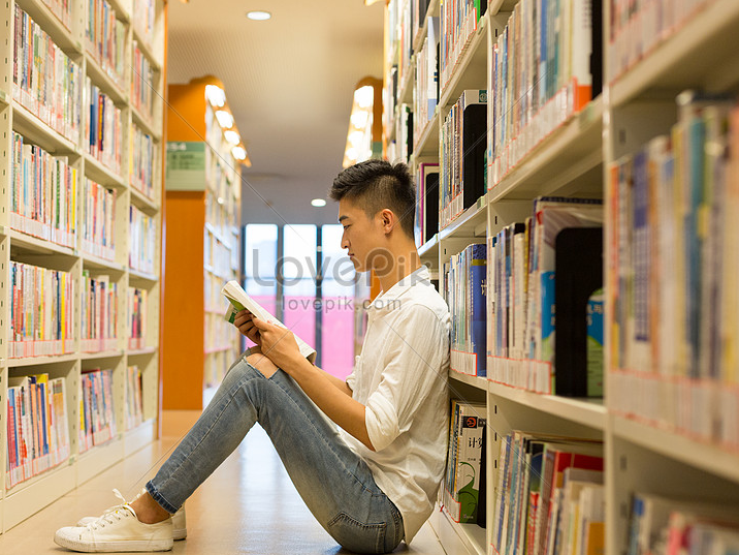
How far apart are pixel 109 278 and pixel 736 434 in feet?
10.8

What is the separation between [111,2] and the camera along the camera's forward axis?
3.41 m

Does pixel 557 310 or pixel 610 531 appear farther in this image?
pixel 557 310

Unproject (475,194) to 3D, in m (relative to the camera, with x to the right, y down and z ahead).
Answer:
(0.25, -0.20, 1.83)

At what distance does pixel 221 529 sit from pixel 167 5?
11.4 feet

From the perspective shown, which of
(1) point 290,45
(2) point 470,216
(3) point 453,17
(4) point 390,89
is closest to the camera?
(2) point 470,216

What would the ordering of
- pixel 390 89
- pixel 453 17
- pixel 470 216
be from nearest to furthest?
pixel 470 216 < pixel 453 17 < pixel 390 89

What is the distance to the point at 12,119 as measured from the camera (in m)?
2.29

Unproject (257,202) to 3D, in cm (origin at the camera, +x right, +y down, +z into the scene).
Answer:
(-165, -111, 1110)

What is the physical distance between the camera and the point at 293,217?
12160 millimetres

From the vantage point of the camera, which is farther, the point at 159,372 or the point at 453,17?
the point at 159,372

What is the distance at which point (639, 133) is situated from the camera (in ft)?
2.87

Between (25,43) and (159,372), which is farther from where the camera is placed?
(159,372)

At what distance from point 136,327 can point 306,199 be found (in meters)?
7.36

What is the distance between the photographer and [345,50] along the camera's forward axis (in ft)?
18.4

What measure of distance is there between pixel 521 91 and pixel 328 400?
818 millimetres

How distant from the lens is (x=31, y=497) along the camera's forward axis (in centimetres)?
233

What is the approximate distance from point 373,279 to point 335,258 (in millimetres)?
1435

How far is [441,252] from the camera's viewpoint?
7.23 ft

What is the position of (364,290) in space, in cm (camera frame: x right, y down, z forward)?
(-4, 11, 641)

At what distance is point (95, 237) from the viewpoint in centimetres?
315

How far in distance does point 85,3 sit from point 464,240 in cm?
186

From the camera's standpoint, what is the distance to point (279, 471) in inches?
128
